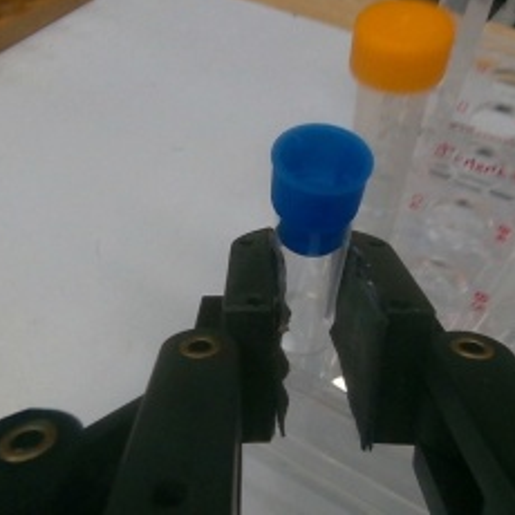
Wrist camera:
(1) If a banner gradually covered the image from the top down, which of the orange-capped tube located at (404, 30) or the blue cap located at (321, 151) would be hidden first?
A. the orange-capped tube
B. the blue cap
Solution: A.
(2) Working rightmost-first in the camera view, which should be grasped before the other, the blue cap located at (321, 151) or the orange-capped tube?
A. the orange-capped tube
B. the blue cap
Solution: A.
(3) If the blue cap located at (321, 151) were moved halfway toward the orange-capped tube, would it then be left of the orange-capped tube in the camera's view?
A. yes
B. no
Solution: A.
